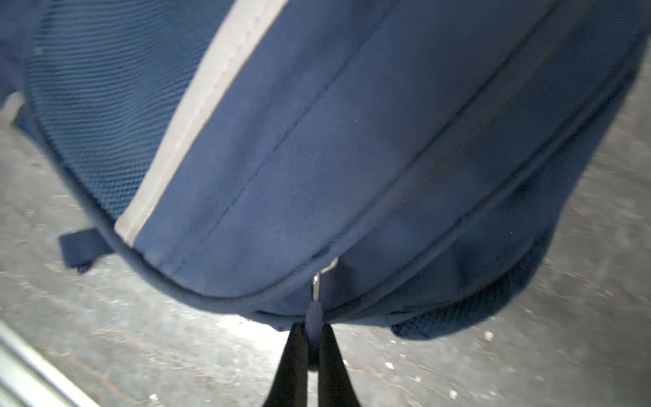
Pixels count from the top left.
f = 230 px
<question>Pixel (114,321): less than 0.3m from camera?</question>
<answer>Yes</answer>
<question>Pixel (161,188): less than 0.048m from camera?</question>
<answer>No</answer>
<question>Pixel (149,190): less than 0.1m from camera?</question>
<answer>Yes</answer>
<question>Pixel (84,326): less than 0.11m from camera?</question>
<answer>No</answer>
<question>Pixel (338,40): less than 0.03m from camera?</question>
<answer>No</answer>
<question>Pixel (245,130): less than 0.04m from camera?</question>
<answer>No</answer>
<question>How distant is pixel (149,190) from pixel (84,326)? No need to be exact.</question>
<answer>0.23m</answer>
